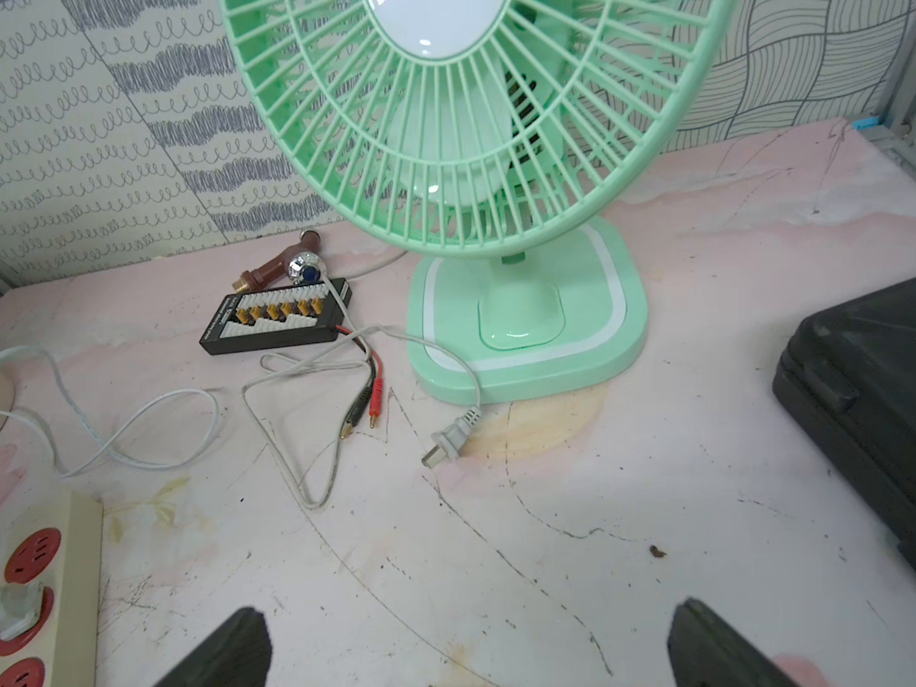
Gripper needs to go left or right to reach the power strip at (37, 673)?

Left

how far forward must the claw go to be level with the power strip at (37, 673)
Measure in inches.

3.4 in

Up or down from the gripper's aim in the wrist cam: how far to the power strip at (37, 673)? Measure in inches.

6.5 in down

